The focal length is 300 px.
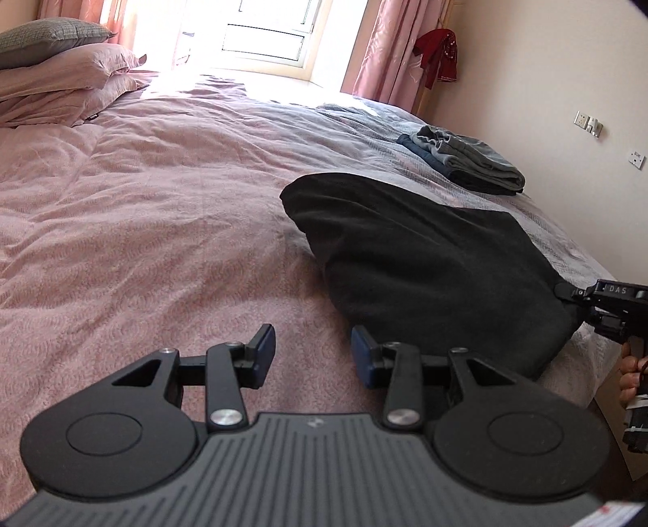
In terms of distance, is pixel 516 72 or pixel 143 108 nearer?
pixel 143 108

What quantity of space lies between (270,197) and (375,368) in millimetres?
290

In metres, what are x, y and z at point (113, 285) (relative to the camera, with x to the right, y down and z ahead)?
(-0.151, 0.021, 0.189)

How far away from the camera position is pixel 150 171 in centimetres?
38.4

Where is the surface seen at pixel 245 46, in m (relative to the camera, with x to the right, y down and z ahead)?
(-0.611, -1.815, 2.105)

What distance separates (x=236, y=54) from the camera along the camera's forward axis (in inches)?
82.83

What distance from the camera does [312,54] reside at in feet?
7.409

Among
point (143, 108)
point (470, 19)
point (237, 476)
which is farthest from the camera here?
point (470, 19)

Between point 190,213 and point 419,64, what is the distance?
2.116 m

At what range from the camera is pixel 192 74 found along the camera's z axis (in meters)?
1.045

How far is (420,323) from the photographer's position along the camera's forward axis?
184 mm

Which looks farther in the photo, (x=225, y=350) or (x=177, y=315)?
(x=177, y=315)

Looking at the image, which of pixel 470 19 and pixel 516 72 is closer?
pixel 516 72

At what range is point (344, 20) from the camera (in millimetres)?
1777

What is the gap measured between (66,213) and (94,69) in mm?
484

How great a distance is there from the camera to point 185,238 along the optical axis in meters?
0.244

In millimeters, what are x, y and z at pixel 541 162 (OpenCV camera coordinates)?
(1306, -548, 1335)

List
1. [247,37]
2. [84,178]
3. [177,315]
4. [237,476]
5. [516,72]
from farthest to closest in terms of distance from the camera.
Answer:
[247,37] → [516,72] → [84,178] → [177,315] → [237,476]

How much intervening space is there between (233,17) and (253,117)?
205.7cm

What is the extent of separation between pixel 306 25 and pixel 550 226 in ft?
8.340

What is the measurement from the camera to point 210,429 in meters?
0.057

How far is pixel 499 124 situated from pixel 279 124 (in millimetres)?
1665

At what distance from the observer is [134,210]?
0.857ft
